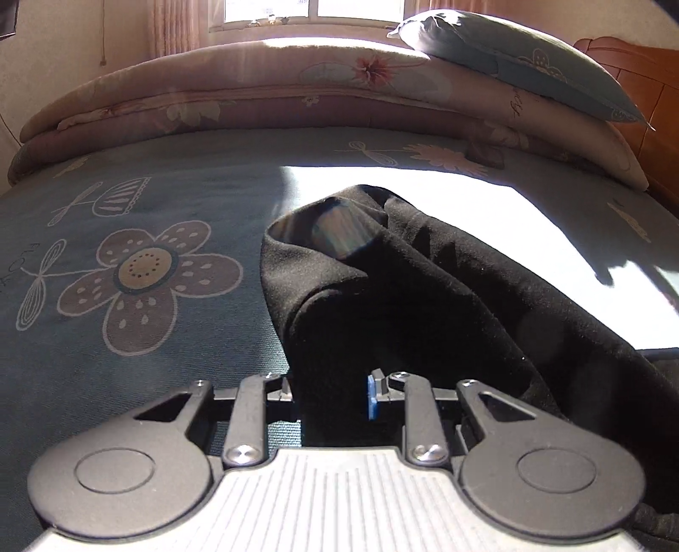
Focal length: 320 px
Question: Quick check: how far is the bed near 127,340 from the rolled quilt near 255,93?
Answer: 0.574 m

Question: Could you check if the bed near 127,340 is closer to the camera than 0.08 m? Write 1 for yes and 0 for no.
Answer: 0

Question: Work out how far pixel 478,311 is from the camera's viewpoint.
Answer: 0.126 m

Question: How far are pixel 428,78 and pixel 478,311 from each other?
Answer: 0.593 m

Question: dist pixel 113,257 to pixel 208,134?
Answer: 0.421 m

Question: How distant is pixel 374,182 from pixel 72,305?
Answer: 0.338 m

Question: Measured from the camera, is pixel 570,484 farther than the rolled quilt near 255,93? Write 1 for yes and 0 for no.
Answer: 0

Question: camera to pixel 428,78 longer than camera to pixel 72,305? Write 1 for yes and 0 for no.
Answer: 1

